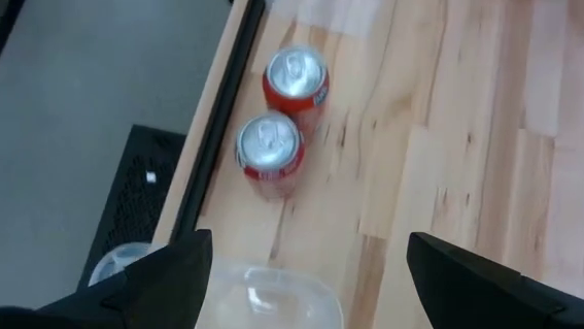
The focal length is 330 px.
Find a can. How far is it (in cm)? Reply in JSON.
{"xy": [296, 75], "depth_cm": 30.7}
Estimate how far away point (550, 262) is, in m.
0.38
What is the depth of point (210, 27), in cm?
141.2
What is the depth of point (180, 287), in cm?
8.0
